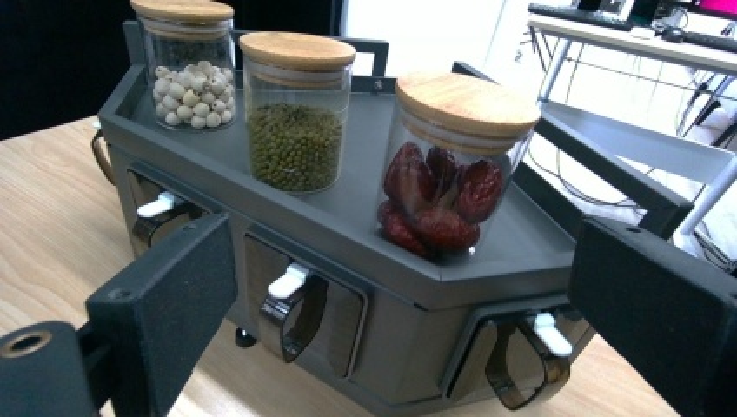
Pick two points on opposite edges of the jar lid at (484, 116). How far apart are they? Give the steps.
Physical size ≈ 5.7 cm
Opposite edges: (398, 99), (533, 126)
Apparent size = √((533 - 398)² + (126 - 99)²) = 138 px
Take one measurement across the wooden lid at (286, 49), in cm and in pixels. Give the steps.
Physical size ≈ 6.1 cm
Opposite edges: (240, 45), (354, 57)
Apparent size = √((354 - 240)² + (57 - 45)²) = 115 px
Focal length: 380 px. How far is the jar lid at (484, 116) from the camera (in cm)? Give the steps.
Depth = focal length × physical size / apparent size = 380 × 5.7 / 138 = 15.7 cm
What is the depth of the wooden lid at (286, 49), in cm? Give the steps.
Depth = focal length × physical size / apparent size = 380 × 6.1 / 115 = 20.2 cm
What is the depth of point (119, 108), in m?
0.269
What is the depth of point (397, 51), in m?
1.751
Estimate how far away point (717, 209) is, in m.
1.920
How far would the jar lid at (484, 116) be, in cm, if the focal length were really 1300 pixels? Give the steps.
Depth = focal length × physical size / apparent size = 1300 × 5.7 / 138 = 53.7 cm
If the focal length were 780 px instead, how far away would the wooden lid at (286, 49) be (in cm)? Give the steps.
Depth = focal length × physical size / apparent size = 780 × 6.1 / 115 = 41.4 cm
